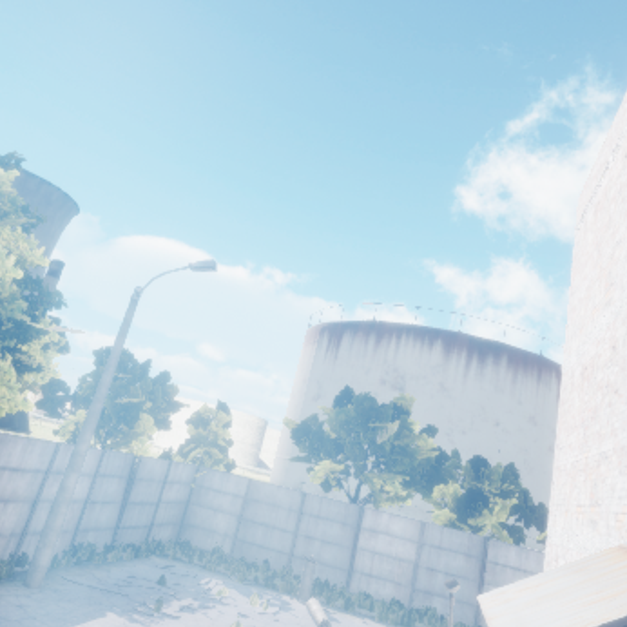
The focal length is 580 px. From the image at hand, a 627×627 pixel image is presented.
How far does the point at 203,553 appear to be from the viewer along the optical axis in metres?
27.3

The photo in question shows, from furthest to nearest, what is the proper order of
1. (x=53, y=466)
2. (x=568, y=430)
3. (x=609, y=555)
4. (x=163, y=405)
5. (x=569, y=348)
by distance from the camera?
(x=163, y=405) → (x=53, y=466) → (x=569, y=348) → (x=568, y=430) → (x=609, y=555)

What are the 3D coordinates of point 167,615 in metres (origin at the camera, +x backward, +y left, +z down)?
(-17.36, 4.08, 8.45)

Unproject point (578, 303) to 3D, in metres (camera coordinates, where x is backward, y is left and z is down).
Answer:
(-12.28, -5.74, -0.26)

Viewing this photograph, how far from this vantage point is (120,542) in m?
24.7

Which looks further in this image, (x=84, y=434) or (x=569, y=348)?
(x=84, y=434)

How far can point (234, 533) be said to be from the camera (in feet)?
96.5

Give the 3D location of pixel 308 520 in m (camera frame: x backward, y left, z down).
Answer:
(-28.76, 0.14, 9.81)

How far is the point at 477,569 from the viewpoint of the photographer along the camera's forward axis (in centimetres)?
2675

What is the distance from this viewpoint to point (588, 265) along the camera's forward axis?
38.9 feet

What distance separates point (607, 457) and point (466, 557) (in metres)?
20.8

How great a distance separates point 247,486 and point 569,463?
21335 mm

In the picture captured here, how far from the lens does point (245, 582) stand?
80.1 ft

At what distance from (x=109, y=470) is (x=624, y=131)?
21.0 meters

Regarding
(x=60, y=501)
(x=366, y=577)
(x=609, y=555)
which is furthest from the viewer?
(x=366, y=577)

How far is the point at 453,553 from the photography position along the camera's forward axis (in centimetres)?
2715

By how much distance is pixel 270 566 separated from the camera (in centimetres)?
2863

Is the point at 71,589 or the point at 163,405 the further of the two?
the point at 163,405

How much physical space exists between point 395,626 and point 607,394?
17817mm

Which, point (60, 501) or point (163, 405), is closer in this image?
point (60, 501)

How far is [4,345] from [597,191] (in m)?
15.5

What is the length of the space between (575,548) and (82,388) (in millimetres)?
28179

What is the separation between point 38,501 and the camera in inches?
753
